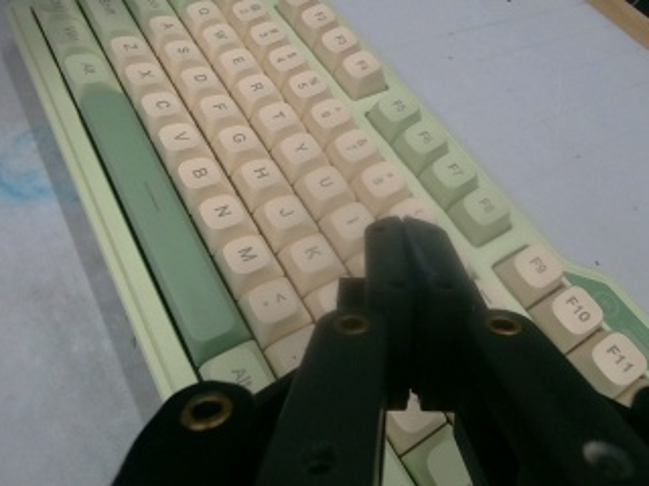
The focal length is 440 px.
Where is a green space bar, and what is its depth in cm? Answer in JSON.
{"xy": [201, 306], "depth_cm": 13.2}
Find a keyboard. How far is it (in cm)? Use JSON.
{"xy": [248, 138], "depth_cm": 16.8}
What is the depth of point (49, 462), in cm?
12.7
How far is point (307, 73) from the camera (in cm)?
18.8
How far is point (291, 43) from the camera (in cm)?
20.7
